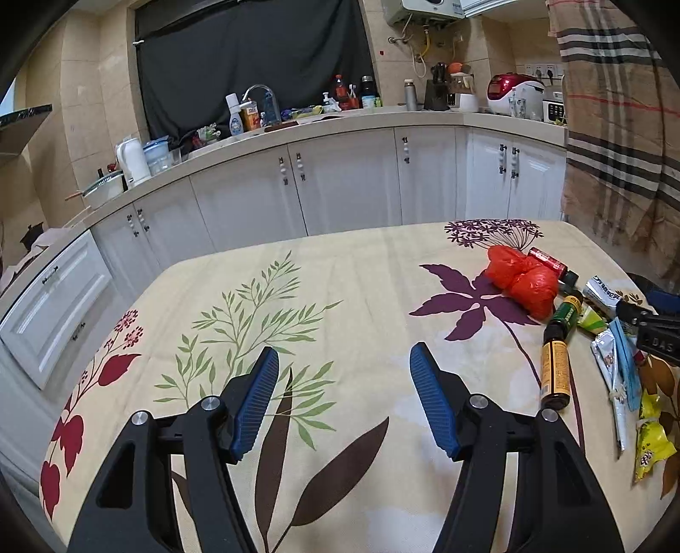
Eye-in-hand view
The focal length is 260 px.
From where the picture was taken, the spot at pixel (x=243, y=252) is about 407 millimeters away.
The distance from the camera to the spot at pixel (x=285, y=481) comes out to 128 millimeters.
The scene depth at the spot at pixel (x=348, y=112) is 1303 millimeters.
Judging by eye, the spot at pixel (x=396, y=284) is 273 millimeters from the camera.
